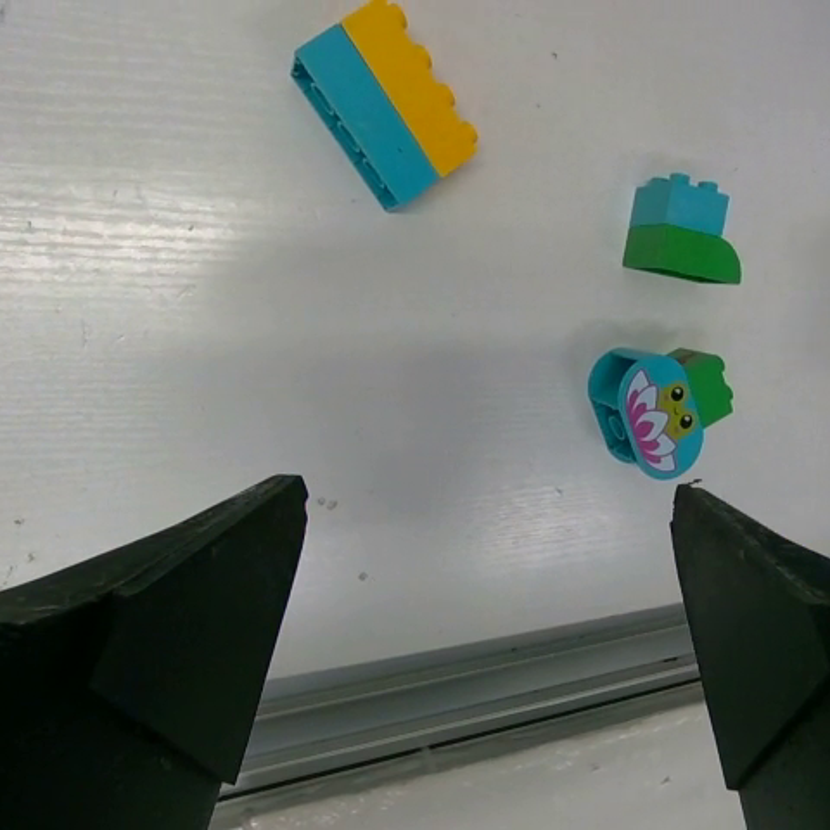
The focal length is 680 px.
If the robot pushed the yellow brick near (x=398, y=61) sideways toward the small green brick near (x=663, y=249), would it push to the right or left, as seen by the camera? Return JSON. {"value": "right"}
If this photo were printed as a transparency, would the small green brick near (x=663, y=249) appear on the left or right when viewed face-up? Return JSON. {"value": "right"}
